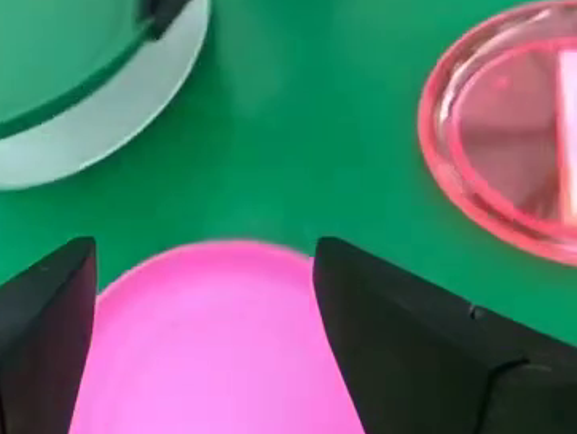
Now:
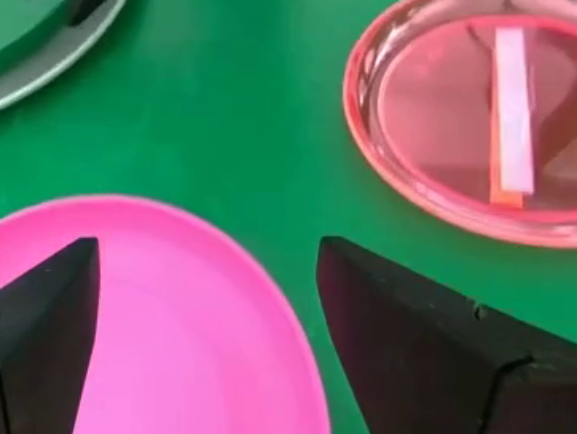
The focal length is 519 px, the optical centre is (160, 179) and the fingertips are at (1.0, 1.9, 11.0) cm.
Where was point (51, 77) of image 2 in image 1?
[144, 127]
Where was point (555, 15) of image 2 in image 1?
out of view
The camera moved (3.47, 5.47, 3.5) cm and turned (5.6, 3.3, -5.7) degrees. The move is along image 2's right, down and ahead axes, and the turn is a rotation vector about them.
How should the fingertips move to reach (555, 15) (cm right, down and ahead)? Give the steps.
Match in image 1: out of view, so can't triangulate
Depth ≈ 25.2 cm
Right of the camera ≈ 19.5 cm
Down from the camera ≈ -8.1 cm
Offset = (right, down, depth) - fingertips = (19.5, -8.1, 25.2) - (1.0, 1.9, 11.0) = (18.5, -10.0, 14.2) cm
Is that point where the fingertips would close? no
